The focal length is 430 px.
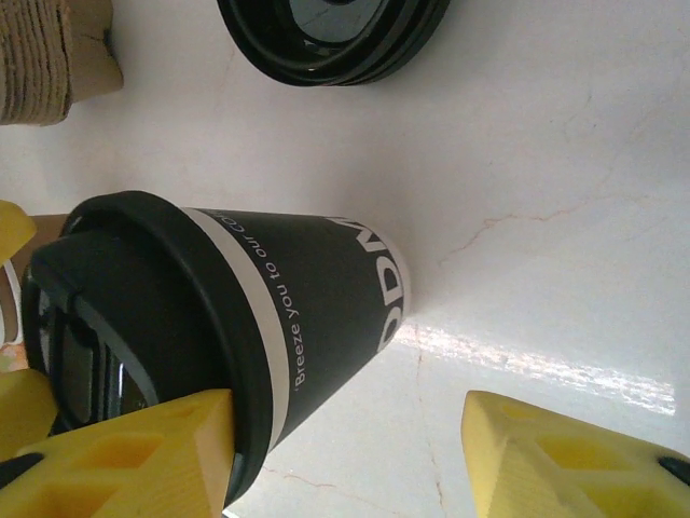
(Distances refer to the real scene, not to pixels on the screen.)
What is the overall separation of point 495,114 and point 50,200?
1.393 ft

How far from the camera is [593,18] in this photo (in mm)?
136

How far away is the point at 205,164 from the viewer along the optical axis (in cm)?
26.4

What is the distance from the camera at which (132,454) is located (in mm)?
73

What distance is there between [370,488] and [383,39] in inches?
9.34

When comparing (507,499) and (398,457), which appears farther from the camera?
(398,457)

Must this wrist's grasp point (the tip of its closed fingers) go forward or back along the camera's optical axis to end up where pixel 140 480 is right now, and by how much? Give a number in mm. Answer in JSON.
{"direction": "back", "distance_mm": 36}

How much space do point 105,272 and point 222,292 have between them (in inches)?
0.99

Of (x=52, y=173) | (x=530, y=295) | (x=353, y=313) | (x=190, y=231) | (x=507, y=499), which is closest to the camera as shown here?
(x=507, y=499)

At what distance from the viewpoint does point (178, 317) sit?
9.2 cm

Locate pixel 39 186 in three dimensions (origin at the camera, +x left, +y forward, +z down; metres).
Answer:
(0.302, 0.417, -0.072)

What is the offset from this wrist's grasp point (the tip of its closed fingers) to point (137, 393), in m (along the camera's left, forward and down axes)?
(0.048, 0.001, -0.003)

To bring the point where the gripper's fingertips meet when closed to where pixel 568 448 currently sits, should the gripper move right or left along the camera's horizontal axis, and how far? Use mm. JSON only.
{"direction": "right", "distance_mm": 37}

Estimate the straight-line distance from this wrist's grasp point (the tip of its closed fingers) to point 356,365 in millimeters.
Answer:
55

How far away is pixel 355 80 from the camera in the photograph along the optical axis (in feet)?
0.507

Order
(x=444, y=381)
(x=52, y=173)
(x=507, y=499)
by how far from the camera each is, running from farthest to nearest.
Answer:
(x=52, y=173), (x=444, y=381), (x=507, y=499)

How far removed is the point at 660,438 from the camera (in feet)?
0.510

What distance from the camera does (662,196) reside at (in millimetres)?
137

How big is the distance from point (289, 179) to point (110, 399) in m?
0.150

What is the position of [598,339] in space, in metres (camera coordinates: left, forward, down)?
(-0.097, 0.159, 0.030)

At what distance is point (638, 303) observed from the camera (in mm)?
149

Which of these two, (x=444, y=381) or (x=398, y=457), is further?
(x=398, y=457)

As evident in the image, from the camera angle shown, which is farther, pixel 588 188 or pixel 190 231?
pixel 588 188

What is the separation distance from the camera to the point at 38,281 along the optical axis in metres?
0.095

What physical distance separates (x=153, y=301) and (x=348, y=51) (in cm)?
10.1

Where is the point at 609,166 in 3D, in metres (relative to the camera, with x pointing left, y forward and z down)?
(-0.091, 0.144, -0.032)

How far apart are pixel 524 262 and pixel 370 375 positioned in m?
0.104
